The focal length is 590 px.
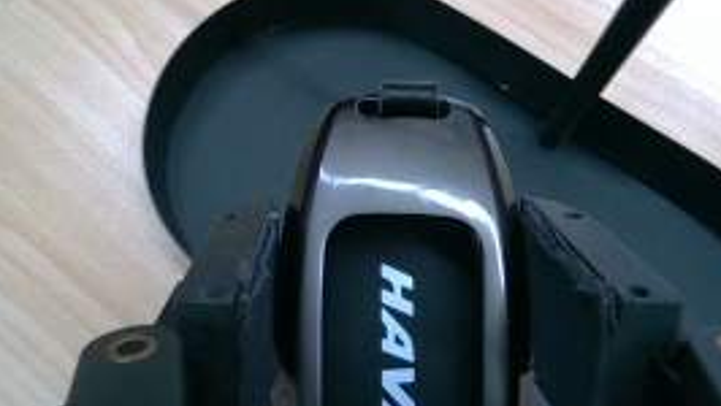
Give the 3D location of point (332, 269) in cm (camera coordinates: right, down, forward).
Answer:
(-0.4, 1.0, 9.0)

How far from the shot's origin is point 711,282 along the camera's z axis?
0.811ft

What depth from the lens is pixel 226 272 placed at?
78mm

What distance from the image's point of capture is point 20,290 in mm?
243

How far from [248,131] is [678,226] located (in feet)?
0.638

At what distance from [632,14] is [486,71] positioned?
0.095 m

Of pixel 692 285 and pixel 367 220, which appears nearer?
pixel 367 220

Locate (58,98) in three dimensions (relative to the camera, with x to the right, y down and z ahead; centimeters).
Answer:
(-14.4, -5.0, 27.6)

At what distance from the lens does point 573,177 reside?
26.4cm

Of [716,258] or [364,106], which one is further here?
[716,258]

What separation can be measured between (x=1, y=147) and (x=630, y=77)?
29.6 centimetres

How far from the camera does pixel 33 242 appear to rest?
25.1 cm

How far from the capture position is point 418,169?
3.84 inches

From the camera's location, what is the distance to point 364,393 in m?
0.086

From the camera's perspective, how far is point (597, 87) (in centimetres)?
22.3

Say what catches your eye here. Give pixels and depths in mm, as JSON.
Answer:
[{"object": "dark glossy car key fob", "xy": [402, 318], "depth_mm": 88}, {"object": "black oval tray", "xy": [207, 144], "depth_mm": 268}]

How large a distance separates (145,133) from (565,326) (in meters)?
0.202
